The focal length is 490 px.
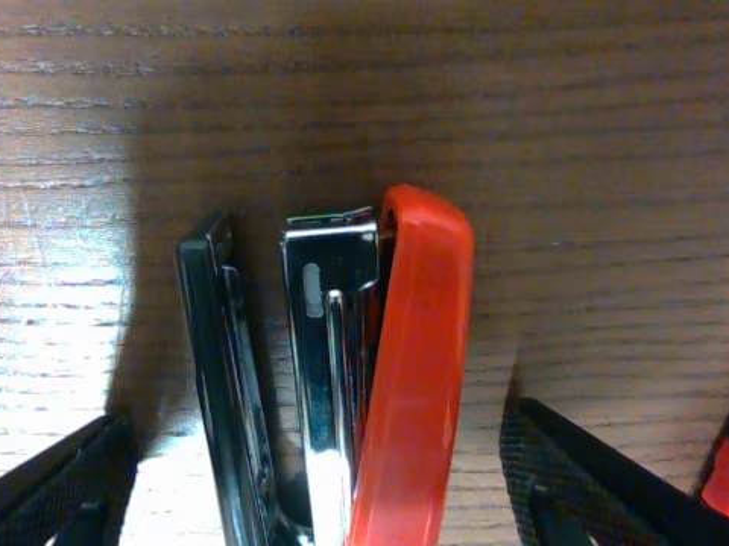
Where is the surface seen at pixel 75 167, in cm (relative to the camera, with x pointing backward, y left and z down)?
(-7.6, 4.7, -1.7)

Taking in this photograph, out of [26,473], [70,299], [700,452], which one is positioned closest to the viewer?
[26,473]

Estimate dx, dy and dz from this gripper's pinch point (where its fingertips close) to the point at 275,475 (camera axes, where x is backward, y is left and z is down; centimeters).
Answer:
(-0.5, 0.8, 0.7)

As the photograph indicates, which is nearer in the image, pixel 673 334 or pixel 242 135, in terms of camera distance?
pixel 242 135

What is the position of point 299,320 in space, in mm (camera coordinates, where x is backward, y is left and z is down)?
(-73, 10, 7)

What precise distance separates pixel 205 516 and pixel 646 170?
10.8 cm

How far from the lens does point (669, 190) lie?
87mm

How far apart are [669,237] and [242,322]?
0.075m

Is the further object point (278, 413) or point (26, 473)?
point (278, 413)

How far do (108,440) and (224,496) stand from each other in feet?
0.072

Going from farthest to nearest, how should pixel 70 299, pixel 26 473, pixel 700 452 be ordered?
pixel 700 452 → pixel 70 299 → pixel 26 473

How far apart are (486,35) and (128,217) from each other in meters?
0.064

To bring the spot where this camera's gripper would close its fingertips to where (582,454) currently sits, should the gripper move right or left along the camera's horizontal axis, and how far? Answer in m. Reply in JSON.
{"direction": "right", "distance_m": 0.042}

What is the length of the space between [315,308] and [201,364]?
0.066 ft

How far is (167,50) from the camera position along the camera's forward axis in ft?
0.234

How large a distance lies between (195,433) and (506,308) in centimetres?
6.5

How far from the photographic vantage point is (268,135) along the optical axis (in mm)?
77

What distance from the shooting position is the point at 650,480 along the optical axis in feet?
0.224

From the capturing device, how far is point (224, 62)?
0.073m

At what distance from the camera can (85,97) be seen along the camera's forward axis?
73mm

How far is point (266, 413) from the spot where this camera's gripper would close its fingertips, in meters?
0.012

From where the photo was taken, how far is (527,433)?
9.3cm

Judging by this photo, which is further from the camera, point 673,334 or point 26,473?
point 673,334

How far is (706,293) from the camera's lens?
0.094 meters

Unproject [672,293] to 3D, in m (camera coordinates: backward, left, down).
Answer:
(-0.094, -0.055, 0.004)

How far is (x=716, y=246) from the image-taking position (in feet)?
0.299
